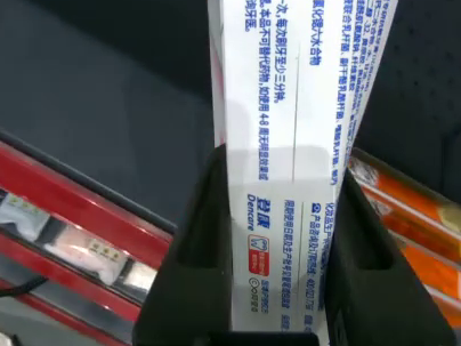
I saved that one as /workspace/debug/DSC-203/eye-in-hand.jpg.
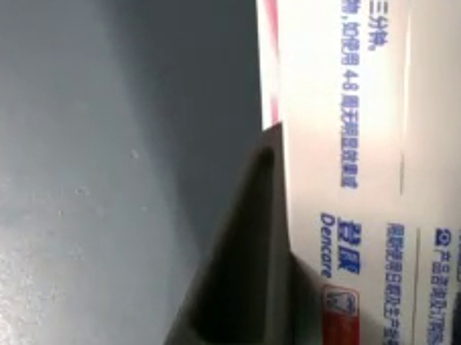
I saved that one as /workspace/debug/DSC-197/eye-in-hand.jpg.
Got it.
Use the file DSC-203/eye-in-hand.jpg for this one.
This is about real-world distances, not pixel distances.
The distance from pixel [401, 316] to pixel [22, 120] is 33 centimeters.
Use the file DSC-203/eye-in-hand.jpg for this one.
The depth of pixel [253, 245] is 9 centimeters.
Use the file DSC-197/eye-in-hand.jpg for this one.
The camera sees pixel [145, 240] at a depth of 18 centimeters.
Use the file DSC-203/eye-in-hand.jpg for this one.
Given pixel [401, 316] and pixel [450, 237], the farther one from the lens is pixel [450, 237].
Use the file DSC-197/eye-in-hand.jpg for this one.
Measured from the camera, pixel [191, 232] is 18 centimeters away.
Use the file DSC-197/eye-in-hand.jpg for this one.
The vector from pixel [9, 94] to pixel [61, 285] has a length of 5 centimeters.
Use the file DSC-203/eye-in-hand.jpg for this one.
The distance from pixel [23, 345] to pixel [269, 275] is 110 centimeters.
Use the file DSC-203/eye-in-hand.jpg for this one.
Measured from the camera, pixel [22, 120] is 32 centimeters away.
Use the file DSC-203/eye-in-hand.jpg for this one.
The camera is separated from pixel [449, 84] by 43 centimeters.
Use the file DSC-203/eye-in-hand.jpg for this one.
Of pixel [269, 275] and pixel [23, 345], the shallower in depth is pixel [269, 275].
